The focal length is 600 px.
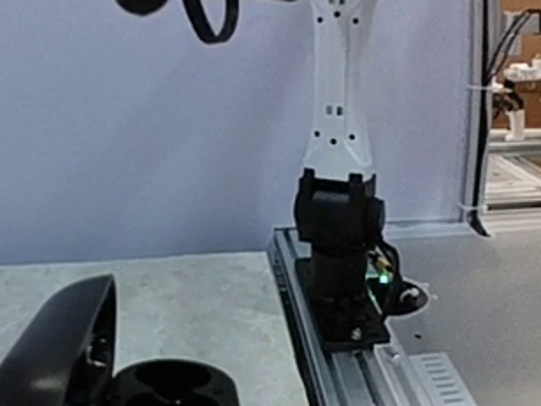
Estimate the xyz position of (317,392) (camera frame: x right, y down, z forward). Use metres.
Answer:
(0.045, 0.169, 0.521)

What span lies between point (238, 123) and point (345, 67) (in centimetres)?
27.5

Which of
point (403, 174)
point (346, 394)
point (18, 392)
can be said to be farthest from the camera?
point (403, 174)

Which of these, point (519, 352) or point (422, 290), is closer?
point (519, 352)

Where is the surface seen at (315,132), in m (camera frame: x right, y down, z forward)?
(0.044, -0.067, 0.575)

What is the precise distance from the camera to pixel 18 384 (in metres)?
0.07

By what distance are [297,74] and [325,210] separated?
26.9cm

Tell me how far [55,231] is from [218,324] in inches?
12.99

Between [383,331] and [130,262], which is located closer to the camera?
[383,331]

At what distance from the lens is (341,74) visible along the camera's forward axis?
0.54 metres

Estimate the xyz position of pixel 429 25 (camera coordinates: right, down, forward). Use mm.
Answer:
(221, -238, 775)

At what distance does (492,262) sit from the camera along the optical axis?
0.74 m

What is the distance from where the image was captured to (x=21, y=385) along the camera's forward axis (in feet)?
0.21

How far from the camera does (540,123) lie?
4.376 ft

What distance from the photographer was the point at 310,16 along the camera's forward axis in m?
0.76

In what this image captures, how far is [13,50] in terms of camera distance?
2.371 ft

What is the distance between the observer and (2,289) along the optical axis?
2.237ft

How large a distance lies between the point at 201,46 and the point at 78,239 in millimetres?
322

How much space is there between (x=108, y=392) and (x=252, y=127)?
28.18 inches

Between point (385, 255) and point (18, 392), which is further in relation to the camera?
point (385, 255)

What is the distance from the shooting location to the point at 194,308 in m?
0.64

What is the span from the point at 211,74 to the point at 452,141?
352 millimetres

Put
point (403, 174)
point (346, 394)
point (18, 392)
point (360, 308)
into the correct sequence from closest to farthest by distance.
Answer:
point (18, 392) < point (346, 394) < point (360, 308) < point (403, 174)
